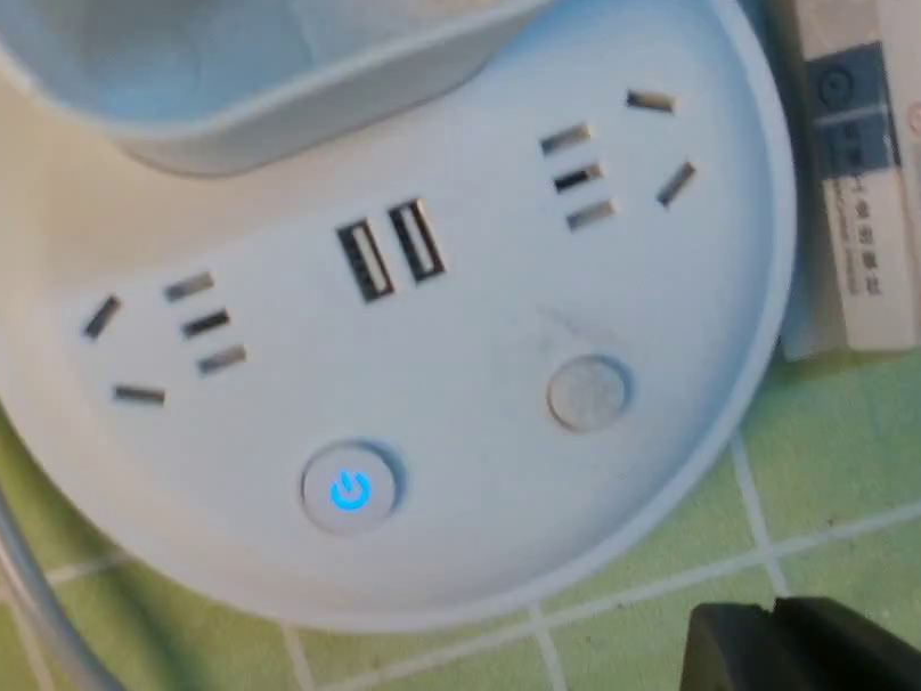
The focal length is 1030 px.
Operator: With a horizontal ruler's zero at the left edge of the photo, which has the smaller reading, the plain round button seen at (588, 393) or the power button seen at (350, 489)?
A) the plain round button B) the power button
Robot: B
Operator: To drag the power button seen at (350, 489) away from the plain round button seen at (588, 393), should I pull it leftward in the picture?
A) yes B) no
Robot: A
